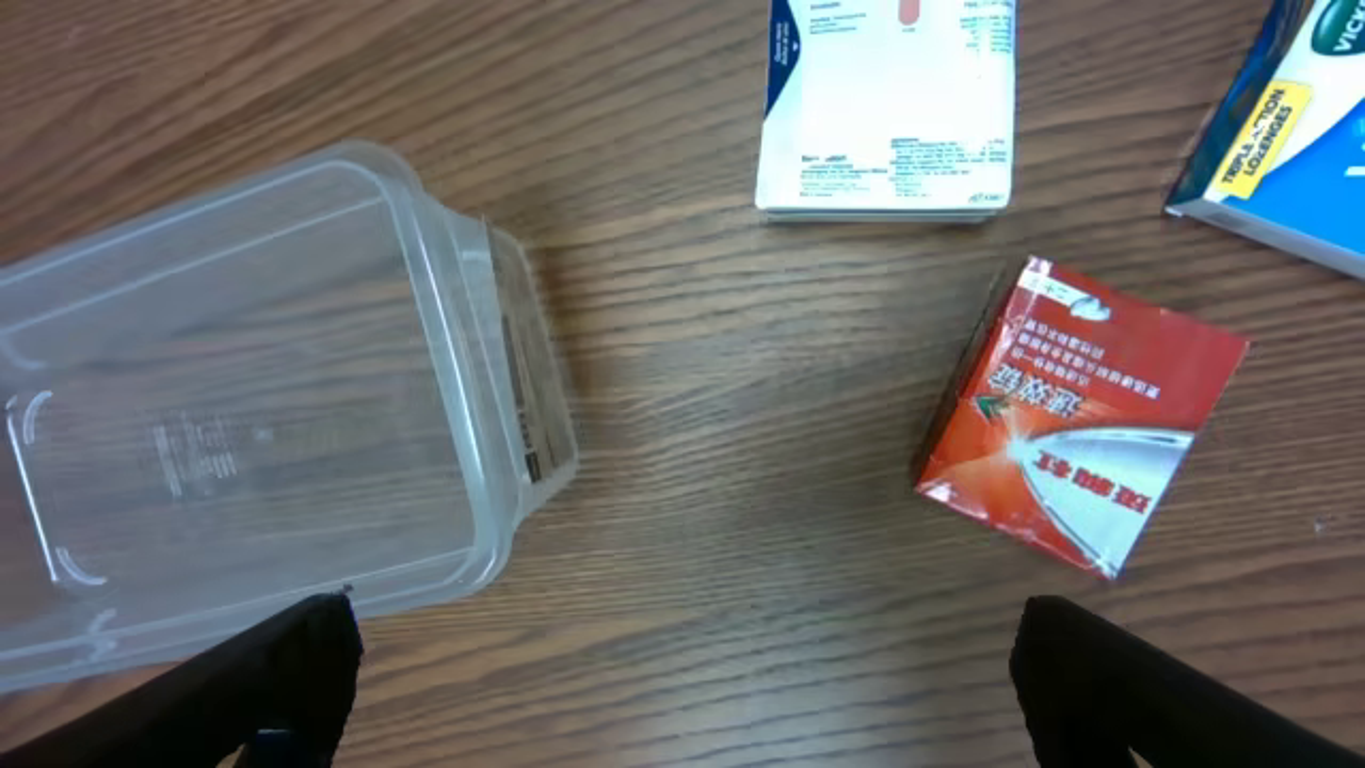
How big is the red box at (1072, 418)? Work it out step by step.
True span ≈ 8.3 cm
Opposite edges: (1015, 534), (1132, 299)
Span in pixels = √((1132 − 1015)² + (534 − 299)²) = 263 px
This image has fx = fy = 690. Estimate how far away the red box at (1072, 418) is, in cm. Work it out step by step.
Depth = focal length × true span ÷ span in pixels = 690 × 8.3 ÷ 263 = 21.8 cm
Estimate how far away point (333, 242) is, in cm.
30.8
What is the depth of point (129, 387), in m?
0.338
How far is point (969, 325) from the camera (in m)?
0.256
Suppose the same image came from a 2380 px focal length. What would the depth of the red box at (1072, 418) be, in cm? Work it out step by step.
Depth = focal length × true span ÷ span in pixels = 2380 × 8.3 ÷ 263 = 75.1 cm
